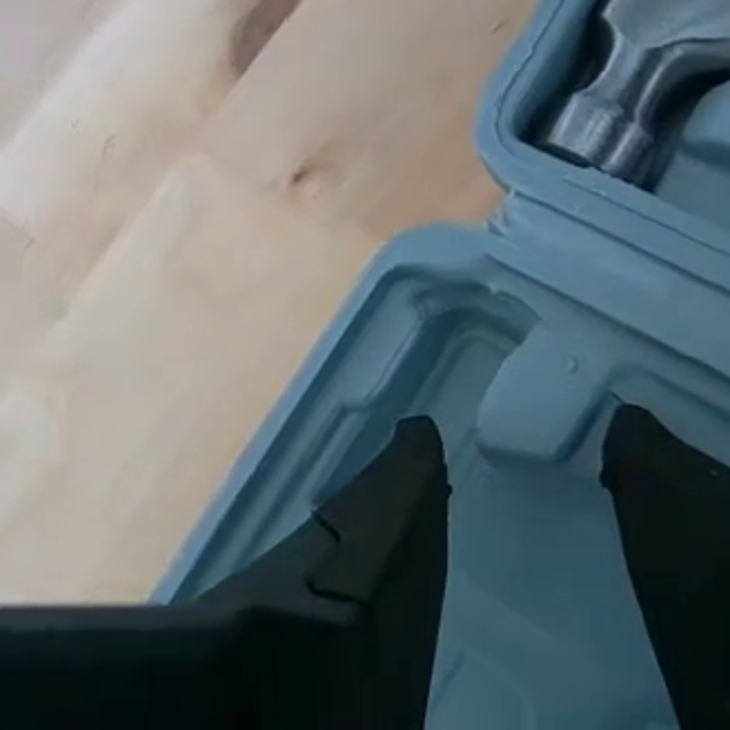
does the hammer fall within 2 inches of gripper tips no
